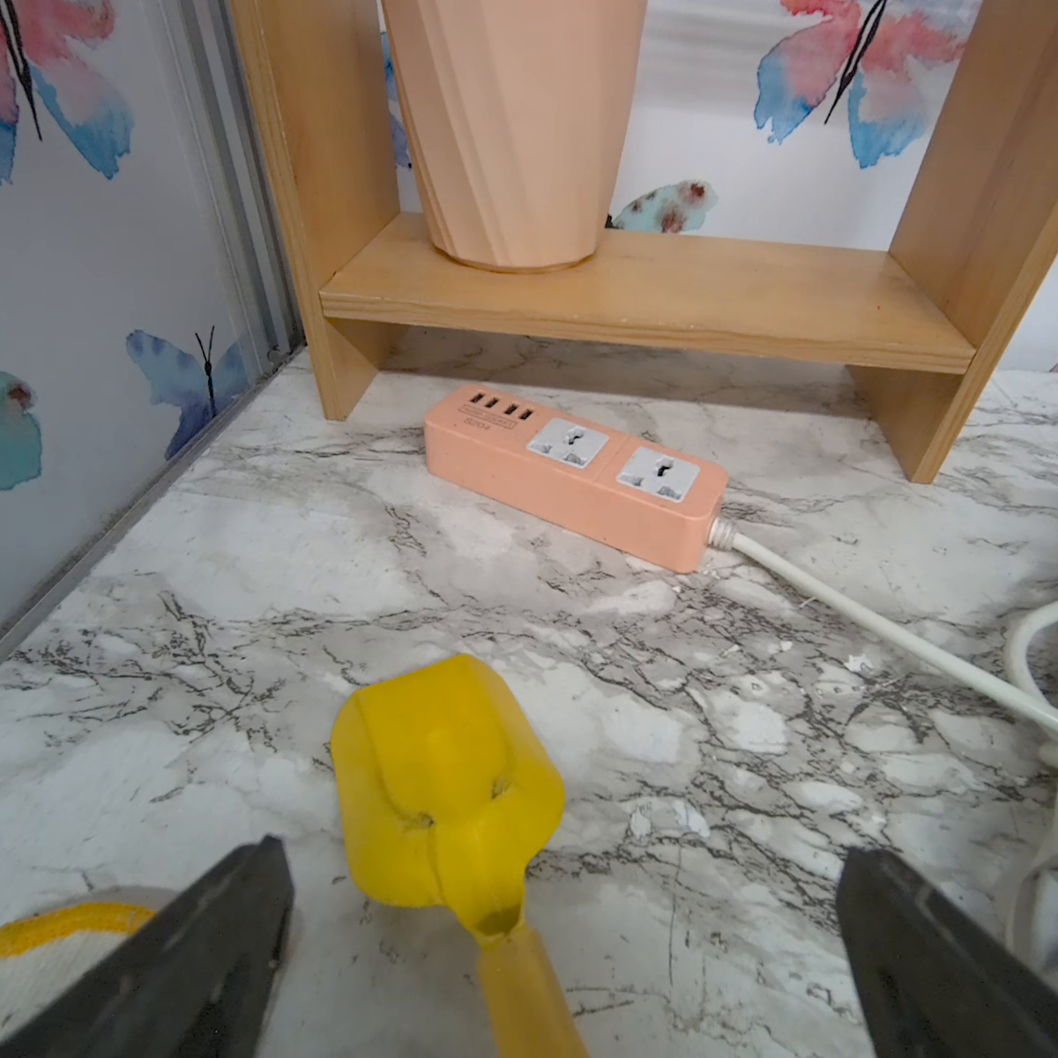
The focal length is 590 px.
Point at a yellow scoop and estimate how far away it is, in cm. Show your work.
Location: (449, 780)
Opposite edges: (354, 882), (533, 855)
Span in pixels = √((533 − 354)² + (882 − 855)²) = 181 px
True span ≈ 5.0 cm
Distance = focal length × true span ÷ span in pixels = 590 × 5.0 ÷ 181 = 16.3 cm
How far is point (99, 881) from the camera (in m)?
0.18
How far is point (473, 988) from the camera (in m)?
0.17
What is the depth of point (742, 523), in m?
0.32
